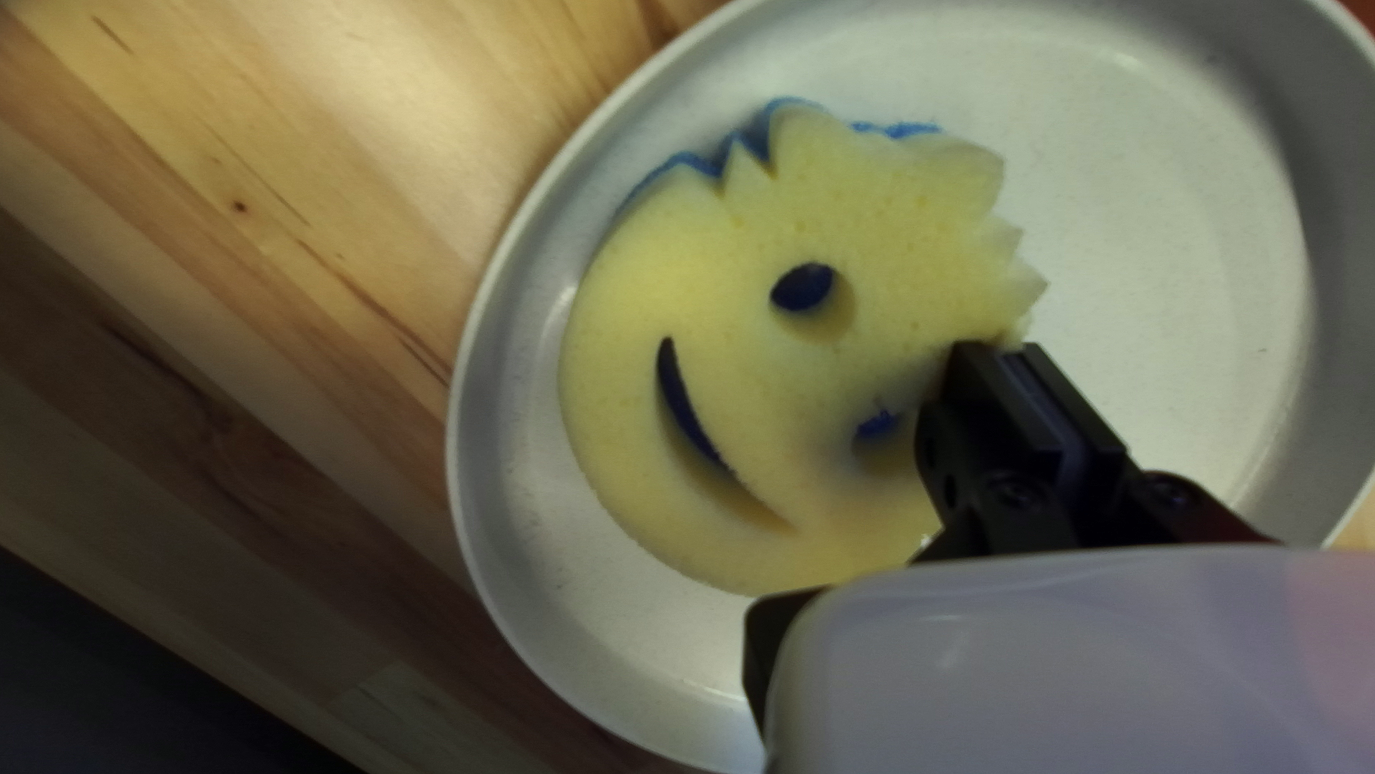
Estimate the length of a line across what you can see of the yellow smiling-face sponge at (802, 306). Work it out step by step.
Physical size ≈ 10.4 cm
Opposite edges: (683, 574), (882, 131)
Size in pixels = √((882 − 683)² + (574 − 131)²) = 486 px
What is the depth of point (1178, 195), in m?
0.188
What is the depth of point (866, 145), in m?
0.144
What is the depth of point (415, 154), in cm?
16.8
